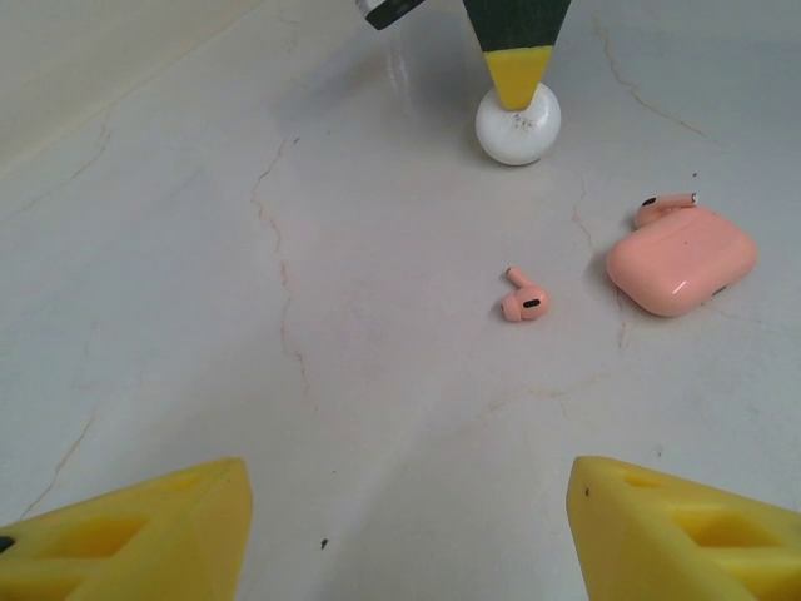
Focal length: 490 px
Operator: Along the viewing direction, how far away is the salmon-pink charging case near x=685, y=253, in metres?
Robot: About 0.215 m
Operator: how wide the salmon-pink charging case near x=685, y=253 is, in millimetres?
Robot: About 44 mm
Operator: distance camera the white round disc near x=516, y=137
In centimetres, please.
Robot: About 28.9 cm
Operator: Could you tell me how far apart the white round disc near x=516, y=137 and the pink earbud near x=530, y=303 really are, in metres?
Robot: About 0.117 m
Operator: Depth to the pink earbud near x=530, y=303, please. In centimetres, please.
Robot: About 22.4 cm
